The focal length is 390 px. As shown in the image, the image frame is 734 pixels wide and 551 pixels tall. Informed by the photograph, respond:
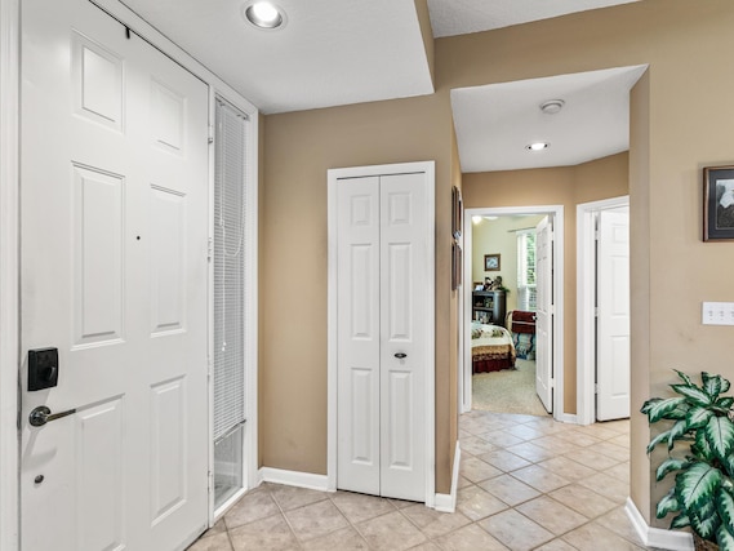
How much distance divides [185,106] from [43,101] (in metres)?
0.74

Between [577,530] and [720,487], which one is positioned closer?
[720,487]

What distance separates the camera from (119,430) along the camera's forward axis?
5.46 ft

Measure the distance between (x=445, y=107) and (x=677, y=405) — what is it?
199 cm

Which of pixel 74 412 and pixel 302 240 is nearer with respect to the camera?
pixel 74 412

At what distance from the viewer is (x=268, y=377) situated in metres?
2.75

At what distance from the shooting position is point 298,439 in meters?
2.68

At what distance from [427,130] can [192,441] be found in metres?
2.22

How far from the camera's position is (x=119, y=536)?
1.65 m

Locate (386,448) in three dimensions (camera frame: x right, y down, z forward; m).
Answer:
(0.12, 1.08, 2.47)

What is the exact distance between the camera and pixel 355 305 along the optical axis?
2.55 metres

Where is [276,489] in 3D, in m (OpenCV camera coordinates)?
(-0.60, 1.42, 2.61)

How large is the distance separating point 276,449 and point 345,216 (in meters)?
1.67

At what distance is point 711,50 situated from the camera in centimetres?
199

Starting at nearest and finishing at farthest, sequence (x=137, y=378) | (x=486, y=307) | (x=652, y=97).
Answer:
(x=137, y=378) → (x=652, y=97) → (x=486, y=307)

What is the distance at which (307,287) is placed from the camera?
2.67 meters

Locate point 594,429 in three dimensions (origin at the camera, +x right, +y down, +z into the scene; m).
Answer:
(2.14, 1.44, 3.70)

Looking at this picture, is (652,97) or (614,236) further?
(614,236)

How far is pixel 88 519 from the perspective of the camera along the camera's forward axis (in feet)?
5.00

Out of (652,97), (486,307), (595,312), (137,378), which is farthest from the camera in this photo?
(486,307)

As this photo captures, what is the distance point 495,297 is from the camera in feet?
26.5

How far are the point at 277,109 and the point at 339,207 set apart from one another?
80 centimetres

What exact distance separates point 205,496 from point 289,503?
534mm
